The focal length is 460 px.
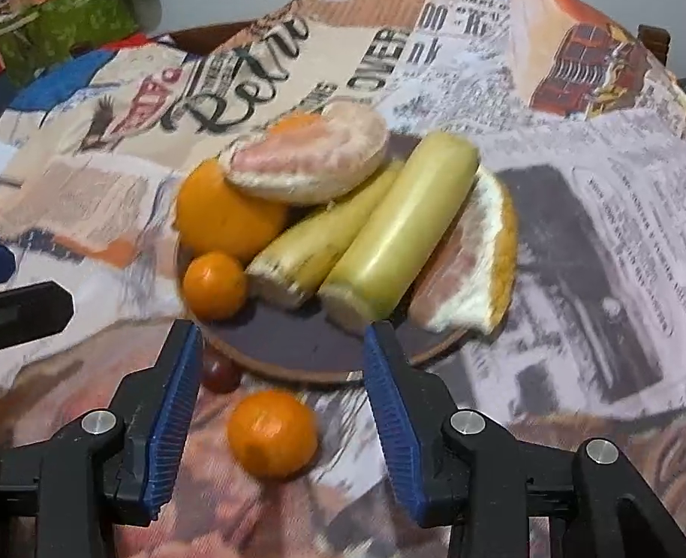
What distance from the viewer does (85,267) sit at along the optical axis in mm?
272

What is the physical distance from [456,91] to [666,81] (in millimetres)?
293

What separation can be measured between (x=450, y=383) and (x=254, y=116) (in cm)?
31.8

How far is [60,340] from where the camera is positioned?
0.776 ft

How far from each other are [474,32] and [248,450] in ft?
1.684

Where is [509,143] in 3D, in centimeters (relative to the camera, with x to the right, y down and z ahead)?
(12.7, -9.7, 32.2)

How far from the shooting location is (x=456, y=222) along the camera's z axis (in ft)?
0.785

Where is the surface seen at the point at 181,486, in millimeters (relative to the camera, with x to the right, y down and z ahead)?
(-67, 93, 181)

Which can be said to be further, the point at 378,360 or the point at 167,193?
the point at 167,193

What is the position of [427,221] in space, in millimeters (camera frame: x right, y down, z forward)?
(42, -27, 224)

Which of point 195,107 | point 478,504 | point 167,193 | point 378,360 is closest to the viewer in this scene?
point 478,504

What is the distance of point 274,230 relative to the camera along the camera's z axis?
245mm

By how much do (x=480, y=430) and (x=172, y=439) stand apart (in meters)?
0.058

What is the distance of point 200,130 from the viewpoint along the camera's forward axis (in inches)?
15.20

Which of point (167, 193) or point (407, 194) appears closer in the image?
point (407, 194)

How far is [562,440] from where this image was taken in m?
0.180

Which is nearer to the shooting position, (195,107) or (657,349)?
(657,349)

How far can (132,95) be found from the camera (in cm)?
43.2

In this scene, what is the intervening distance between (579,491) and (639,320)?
19.6 centimetres

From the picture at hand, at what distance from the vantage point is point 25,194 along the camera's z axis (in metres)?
0.374

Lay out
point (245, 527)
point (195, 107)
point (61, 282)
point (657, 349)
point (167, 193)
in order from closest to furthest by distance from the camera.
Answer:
point (245, 527) → point (657, 349) → point (61, 282) → point (167, 193) → point (195, 107)

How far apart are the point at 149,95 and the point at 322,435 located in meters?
0.404

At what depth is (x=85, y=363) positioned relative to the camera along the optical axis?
0.227 meters
